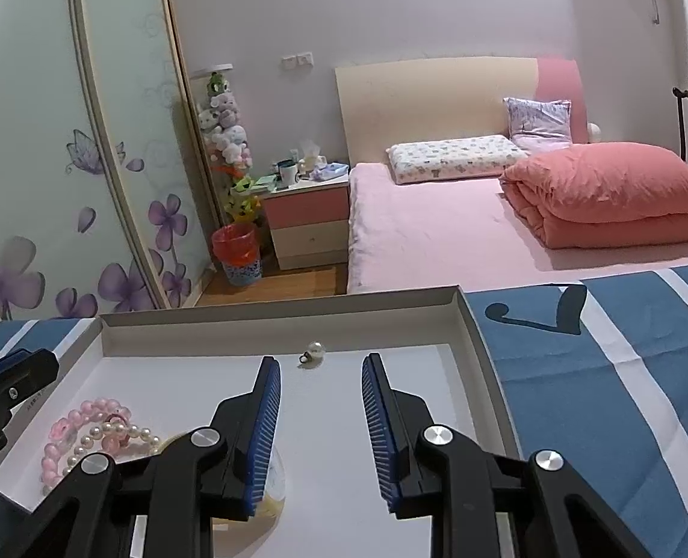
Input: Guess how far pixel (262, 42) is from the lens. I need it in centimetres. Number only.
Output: 175.7
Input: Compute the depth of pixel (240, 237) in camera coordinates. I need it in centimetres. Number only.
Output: 194.9
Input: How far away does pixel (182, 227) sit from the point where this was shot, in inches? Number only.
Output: 71.6
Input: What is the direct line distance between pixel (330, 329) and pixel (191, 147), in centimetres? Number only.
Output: 206.9
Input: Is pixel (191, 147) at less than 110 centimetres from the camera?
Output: no
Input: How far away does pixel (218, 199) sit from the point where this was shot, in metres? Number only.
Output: 2.113
